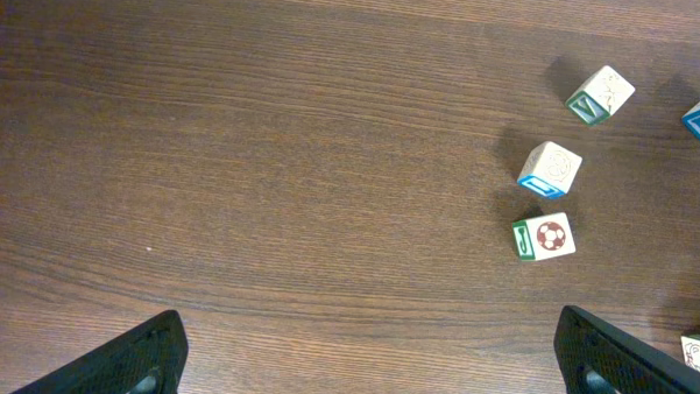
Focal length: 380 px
Q: Nudging the soccer-ball block seen at x=544, y=240 sideways with fingers on its left side in the camera's view: away from the gripper or toward the gripper?
A: away from the gripper
Q: Which way, right or left, would I slide the gripper in a photo edit to move it toward the soccer-ball block seen at x=544, y=240?
A: right
